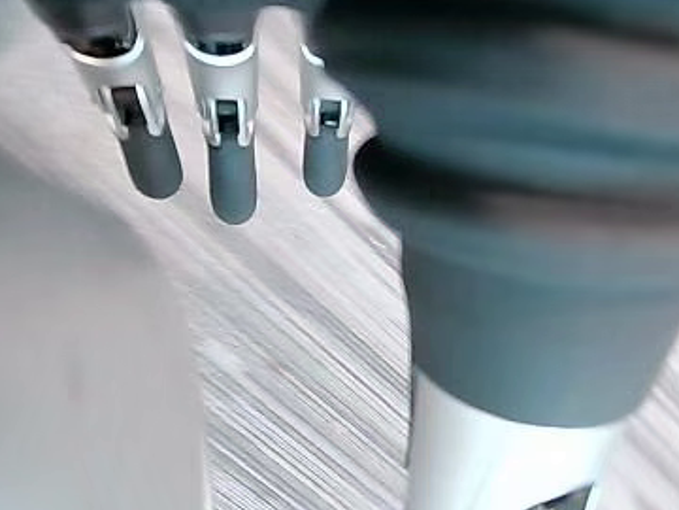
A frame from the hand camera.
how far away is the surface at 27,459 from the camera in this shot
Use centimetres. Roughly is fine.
about 12 cm
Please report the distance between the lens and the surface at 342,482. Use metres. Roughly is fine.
about 0.59 m
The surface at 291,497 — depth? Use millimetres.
about 560 mm
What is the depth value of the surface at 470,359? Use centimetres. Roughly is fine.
about 7 cm
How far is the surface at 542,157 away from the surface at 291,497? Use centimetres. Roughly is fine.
about 57 cm
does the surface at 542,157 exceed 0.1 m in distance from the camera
no
